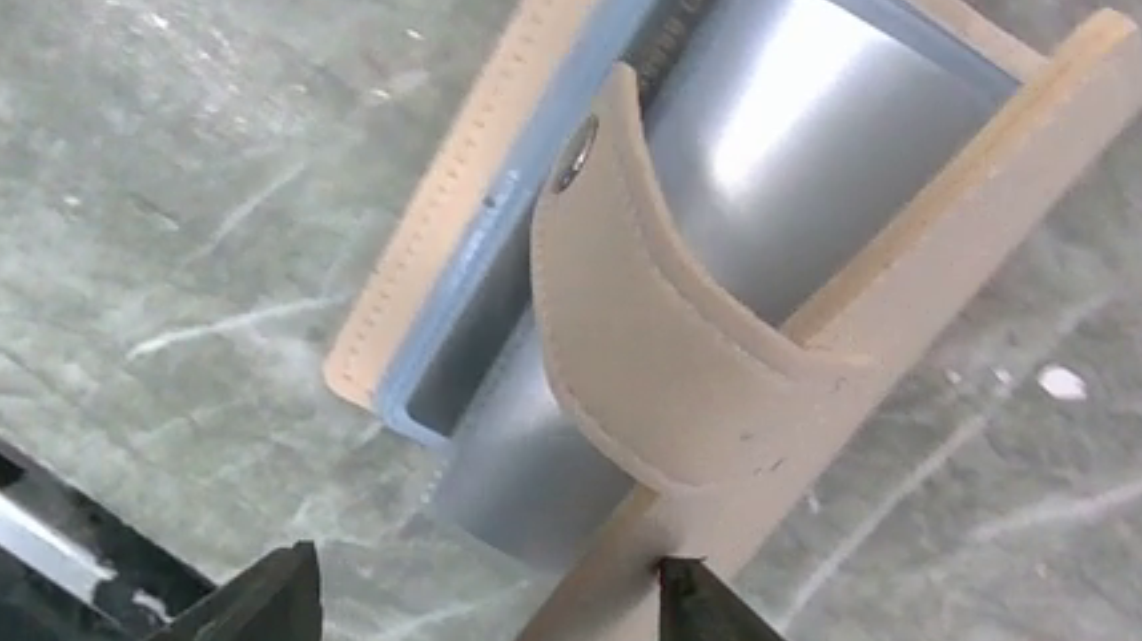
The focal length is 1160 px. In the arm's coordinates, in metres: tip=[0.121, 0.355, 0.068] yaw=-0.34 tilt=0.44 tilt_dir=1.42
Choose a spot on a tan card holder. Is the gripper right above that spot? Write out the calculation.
Tan card holder: pixel (720, 402)
Spot straight below the gripper: (516, 433)
Gap right in the picture ≈ 0.028 m
Gap up in the picture ≈ 0.028 m
Picture right, in the arm's axes = (cos(yaw), sin(yaw)) = (cos(-0.34), sin(-0.34)) = (0.943, -0.333)
Picture up, in the arm's axes = (-sin(yaw), cos(yaw)) = (0.333, 0.943)
Move = gap right · picture right + gap up · picture up = 0.028 · (0.943, -0.333) + 0.028 · (0.333, 0.943) = (0.036, 0.017) m
New position = tip + move = (0.121, 0.355) + (0.036, 0.017) = (0.157, 0.372) m
Distance to move = √(0.036² + 0.017²) = 0.040 m
Lined up (within 0.02 m)? 0.040 ≥ 0.02, so no
